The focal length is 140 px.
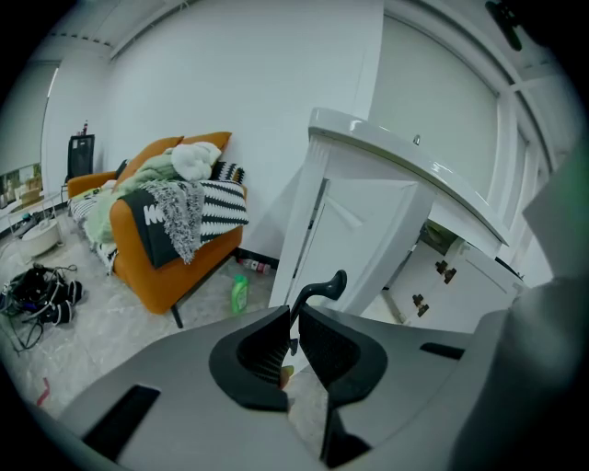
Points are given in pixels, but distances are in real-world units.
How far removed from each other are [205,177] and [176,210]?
10.63 inches

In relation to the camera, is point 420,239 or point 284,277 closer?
point 284,277

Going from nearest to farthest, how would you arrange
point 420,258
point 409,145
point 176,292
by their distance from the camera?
point 409,145 → point 176,292 → point 420,258

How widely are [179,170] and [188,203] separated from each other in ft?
0.416

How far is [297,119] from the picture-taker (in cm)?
63.1

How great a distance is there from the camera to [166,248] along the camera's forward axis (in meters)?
0.307

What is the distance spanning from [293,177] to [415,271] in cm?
80.7

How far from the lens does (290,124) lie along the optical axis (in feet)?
2.121

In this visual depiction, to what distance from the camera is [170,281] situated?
0.361 meters

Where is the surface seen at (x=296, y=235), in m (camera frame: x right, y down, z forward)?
(0.009, -0.001, 0.361)

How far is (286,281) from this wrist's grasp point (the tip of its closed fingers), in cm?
32.4

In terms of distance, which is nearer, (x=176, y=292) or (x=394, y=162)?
(x=394, y=162)

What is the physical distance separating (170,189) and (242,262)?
0.721 m

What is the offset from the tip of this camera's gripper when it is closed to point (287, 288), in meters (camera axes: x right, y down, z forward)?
(-0.027, 0.113, 0.319)

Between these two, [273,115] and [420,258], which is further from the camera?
[273,115]

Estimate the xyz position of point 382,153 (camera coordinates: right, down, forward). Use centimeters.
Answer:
(19.4, -18.3, 24.7)

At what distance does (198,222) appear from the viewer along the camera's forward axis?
0.402m

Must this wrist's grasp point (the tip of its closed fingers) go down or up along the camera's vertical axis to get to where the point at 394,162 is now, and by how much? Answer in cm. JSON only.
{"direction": "up", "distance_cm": 22.9}

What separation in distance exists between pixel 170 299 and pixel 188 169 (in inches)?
17.83

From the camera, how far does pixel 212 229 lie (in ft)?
1.542

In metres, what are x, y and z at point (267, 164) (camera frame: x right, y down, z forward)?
(-0.151, -0.418, 0.742)

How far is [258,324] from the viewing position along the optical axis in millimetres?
75

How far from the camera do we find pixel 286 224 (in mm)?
857

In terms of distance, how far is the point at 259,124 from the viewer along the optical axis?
66.1 cm

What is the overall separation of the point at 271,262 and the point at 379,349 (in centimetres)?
93.3

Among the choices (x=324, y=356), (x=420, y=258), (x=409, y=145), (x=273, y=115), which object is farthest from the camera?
(x=273, y=115)

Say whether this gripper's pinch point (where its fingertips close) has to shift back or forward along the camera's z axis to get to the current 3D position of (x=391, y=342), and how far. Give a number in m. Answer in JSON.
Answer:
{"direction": "back", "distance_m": 0.064}
